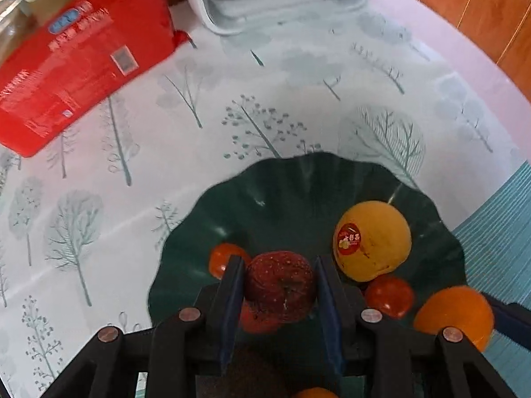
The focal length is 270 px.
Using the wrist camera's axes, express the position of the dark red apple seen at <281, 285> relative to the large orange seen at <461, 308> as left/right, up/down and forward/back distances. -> 8.3 cm left / 1.6 cm up / 0.7 cm forward
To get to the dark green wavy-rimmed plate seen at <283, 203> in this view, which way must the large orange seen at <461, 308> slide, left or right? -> Left
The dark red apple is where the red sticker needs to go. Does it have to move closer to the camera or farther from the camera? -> Closer
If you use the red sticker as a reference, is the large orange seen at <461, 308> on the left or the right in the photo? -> Right
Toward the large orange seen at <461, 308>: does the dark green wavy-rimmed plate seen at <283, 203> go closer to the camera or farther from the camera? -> Closer
